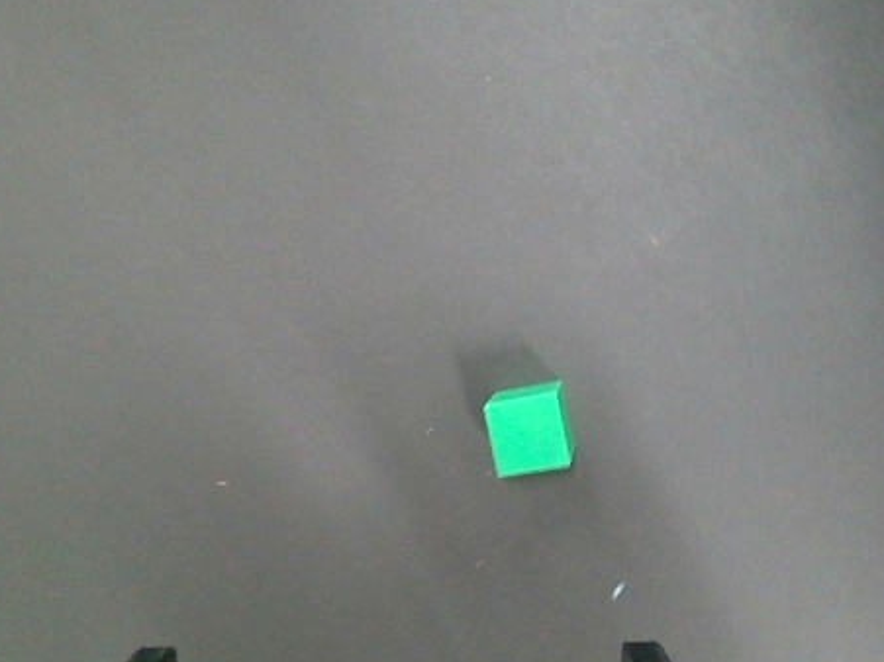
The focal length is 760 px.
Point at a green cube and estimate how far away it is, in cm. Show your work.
Position in the image: (530, 420)
Endpoints: (521, 388), (538, 473)
Apparent span = √((538 - 521)² + (473 - 388)²) = 87 px
Real span ≈ 4.1 cm
Depth = focal length · real span / apparent span = 760 · 4.1 / 87 = 35.8 cm
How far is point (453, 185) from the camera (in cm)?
37.3
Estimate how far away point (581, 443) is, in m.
0.386
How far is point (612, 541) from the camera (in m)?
0.392
